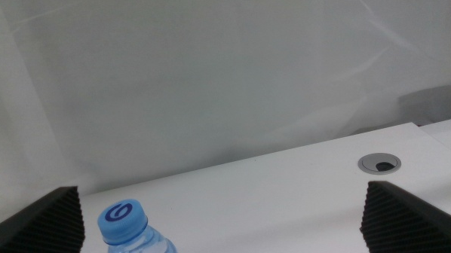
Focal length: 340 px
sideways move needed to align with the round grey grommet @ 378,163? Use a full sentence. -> Measured sideways from the fingers, the position of the round grey grommet @ 378,163 is 22.8 centimeters to the right.
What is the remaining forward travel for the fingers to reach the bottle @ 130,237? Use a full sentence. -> The bottle @ 130,237 lies ahead of the gripper tips, along the gripper axis, by 8.2 centimeters.
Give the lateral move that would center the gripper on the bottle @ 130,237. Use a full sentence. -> The sideways correction needed to align the end effector with the bottle @ 130,237 is 5.9 centimeters to the left.
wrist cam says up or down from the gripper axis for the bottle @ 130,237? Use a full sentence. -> Aiming the end effector at the bottle @ 130,237 requires, in the camera image, a move down.
